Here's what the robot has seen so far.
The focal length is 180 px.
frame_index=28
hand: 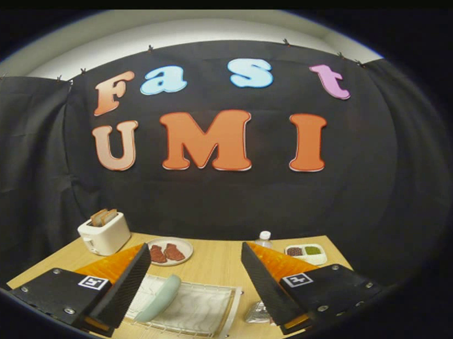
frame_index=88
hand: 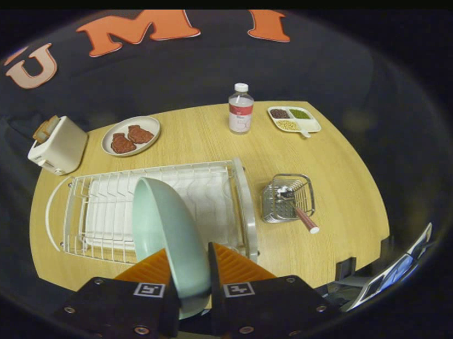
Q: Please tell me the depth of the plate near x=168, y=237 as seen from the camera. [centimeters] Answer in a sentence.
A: The z-distance from the camera to the plate near x=168, y=237 is 9 centimeters.
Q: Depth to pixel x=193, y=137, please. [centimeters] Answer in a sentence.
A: From the lens, pixel x=193, y=137 is about 50 centimeters away.
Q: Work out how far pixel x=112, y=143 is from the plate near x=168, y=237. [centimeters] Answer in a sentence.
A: The distance from pixel x=112, y=143 to the plate near x=168, y=237 is 51 centimeters.
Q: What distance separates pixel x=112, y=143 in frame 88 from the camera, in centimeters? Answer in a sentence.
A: Relative to the camera, pixel x=112, y=143 in frame 88 sits at a depth of 47 centimeters.
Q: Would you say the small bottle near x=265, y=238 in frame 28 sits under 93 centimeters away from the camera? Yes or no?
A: Yes
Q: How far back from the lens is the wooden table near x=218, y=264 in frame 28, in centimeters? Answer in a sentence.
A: The z-distance from the camera to the wooden table near x=218, y=264 in frame 28 is 55 centimeters.
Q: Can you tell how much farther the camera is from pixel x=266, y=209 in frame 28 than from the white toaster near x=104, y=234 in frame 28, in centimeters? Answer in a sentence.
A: Behind the white toaster near x=104, y=234 in frame 28, at a greater camera distance, sits pixel x=266, y=209 in frame 28, by 27 centimeters.
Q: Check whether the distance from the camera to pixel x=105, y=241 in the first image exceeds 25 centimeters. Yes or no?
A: Yes
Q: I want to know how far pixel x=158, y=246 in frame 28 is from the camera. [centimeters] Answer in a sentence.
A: The z-distance from the camera to pixel x=158, y=246 in frame 28 is 61 centimeters.
